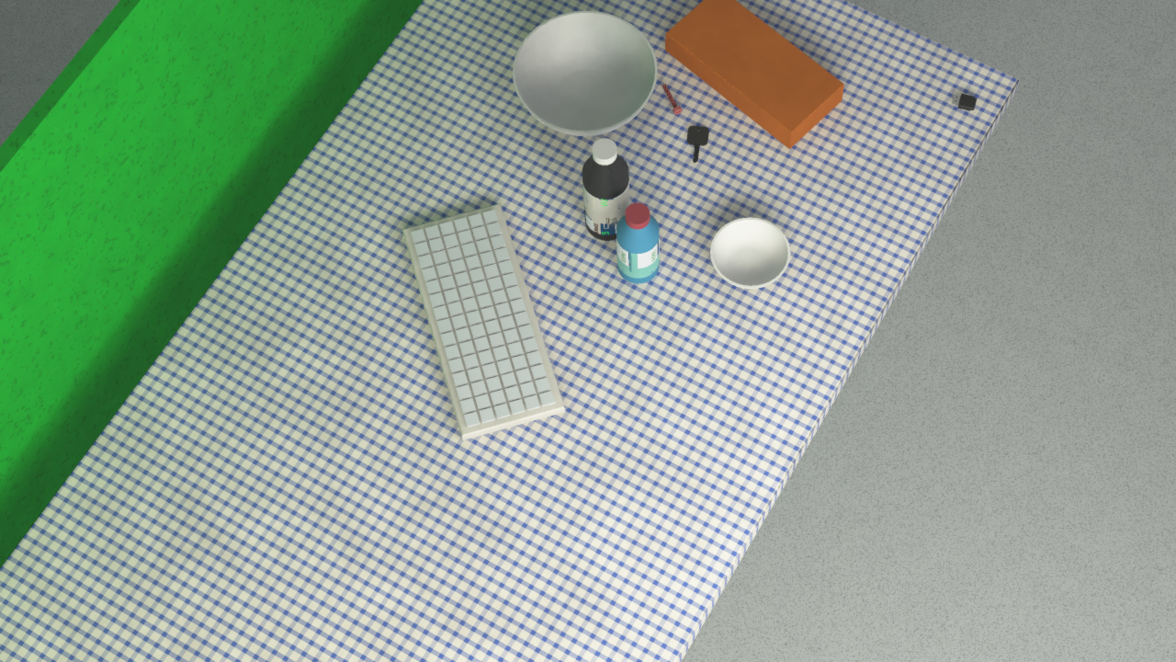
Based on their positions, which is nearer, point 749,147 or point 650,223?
point 650,223

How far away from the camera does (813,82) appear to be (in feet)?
8.961

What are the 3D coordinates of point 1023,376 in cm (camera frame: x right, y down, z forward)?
(68.1, 7.1, 329.0)

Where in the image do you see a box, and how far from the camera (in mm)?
(754,68), 2743 mm

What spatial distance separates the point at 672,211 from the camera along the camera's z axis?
8.860 ft

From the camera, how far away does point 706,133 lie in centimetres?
274.7

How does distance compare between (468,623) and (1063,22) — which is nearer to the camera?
(468,623)

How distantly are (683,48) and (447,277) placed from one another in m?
0.442

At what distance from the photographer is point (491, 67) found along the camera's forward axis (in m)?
2.806

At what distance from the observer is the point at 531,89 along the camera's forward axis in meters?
2.762

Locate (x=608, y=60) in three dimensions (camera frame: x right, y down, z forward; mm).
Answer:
(27, -359, 2793)

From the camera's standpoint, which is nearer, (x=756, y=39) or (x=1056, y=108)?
(x=756, y=39)

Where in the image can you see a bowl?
[584,73]

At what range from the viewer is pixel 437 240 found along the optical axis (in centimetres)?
267.2

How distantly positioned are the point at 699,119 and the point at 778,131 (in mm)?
109

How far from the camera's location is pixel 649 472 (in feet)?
8.338

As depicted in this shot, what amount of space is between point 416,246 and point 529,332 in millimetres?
190

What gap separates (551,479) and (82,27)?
154.2 centimetres

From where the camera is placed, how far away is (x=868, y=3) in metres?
3.609
